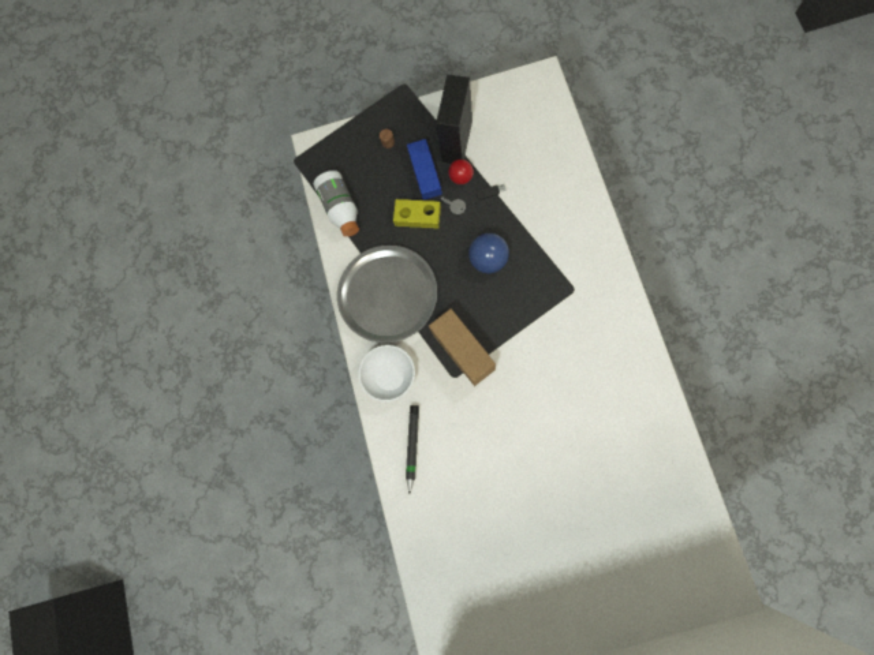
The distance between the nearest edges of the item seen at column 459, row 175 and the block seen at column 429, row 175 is 2.1 centimetres.
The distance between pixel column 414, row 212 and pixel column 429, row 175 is 7.1 centimetres.
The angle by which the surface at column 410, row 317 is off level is 1 degree.
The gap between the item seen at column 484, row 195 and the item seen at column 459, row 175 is 2.3 centimetres.
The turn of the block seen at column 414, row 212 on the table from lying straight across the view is 5 degrees.
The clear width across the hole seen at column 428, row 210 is 2.0 centimetres.
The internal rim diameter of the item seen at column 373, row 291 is 16.9 centimetres.
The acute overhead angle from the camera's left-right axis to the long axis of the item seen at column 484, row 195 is 17 degrees.
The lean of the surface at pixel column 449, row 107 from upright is 90 degrees.
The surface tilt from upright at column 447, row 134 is 0 degrees.
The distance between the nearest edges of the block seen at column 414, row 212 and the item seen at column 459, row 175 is 4.5 centimetres.
